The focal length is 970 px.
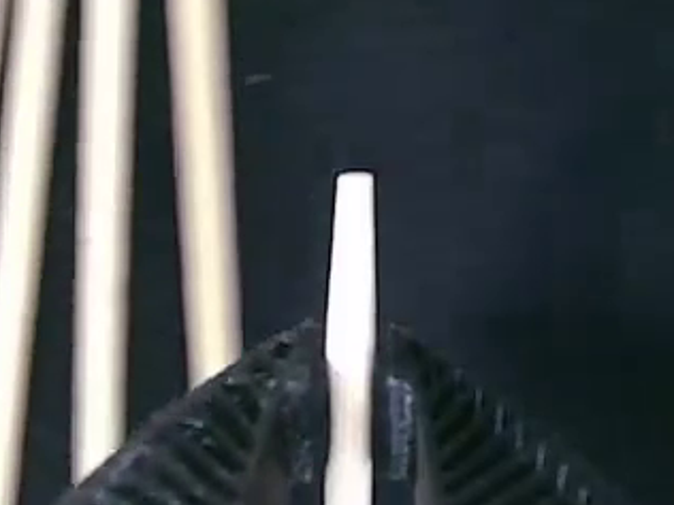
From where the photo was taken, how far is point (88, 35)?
0.16 meters

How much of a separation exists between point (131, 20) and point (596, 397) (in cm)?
9.8

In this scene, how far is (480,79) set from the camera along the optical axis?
0.15 meters

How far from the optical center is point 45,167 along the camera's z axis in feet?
0.53

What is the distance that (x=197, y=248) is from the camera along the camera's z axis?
16.1 centimetres

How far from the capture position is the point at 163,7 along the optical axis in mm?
154

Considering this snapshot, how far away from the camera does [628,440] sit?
6.43 inches

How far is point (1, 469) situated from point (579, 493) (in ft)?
0.36

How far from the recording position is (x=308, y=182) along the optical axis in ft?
0.52

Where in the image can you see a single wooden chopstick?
(355,235)

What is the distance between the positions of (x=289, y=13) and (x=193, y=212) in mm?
36

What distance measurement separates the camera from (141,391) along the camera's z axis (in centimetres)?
16.8

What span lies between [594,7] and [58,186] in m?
0.09

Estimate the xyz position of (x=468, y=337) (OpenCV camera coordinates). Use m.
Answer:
(0.022, 0.014, 0.161)

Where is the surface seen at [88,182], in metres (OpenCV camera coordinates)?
(-0.040, -0.011, 0.161)
